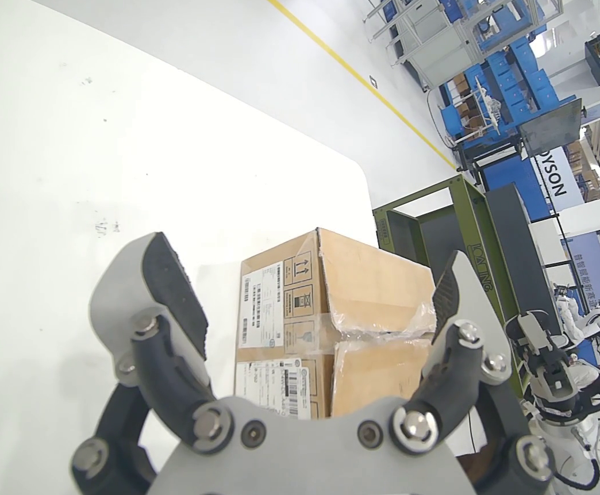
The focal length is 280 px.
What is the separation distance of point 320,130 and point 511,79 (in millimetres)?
4112

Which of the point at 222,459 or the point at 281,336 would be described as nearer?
the point at 222,459

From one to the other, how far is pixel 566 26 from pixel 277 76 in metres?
5.325

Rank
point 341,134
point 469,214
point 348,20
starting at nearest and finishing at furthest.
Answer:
point 469,214 → point 341,134 → point 348,20

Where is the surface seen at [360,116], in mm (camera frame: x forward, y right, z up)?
(2380, 533, 1161)

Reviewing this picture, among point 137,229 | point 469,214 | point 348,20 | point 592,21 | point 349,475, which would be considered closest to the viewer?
point 349,475

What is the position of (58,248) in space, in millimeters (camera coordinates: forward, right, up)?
(282, -247, -1)

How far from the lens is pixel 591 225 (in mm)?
4084

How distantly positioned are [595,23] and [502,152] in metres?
2.317

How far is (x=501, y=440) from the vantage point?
63 millimetres

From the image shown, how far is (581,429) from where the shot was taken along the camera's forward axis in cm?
31.9

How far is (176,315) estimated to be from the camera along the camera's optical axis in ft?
0.278

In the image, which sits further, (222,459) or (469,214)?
(469,214)

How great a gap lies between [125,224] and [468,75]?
5.536m

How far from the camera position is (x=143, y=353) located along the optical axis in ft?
0.226

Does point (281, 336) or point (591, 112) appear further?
point (591, 112)

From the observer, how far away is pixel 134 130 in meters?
0.364

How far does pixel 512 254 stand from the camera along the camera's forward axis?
117.4 centimetres

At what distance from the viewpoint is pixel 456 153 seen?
176.87 inches

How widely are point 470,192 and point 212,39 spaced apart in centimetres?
146.1

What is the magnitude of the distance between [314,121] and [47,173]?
1.799 metres

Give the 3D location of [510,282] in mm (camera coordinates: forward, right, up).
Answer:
(1042, 846, -143)

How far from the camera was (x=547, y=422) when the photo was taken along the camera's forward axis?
1.150ft
